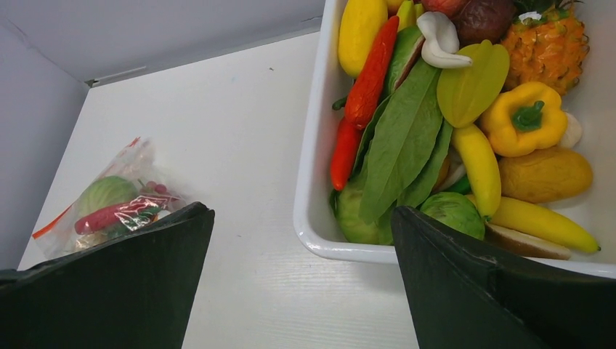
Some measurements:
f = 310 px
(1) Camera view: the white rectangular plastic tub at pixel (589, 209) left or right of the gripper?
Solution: Right.
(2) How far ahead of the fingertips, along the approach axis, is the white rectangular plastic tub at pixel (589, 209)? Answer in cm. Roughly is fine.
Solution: 10 centimeters.
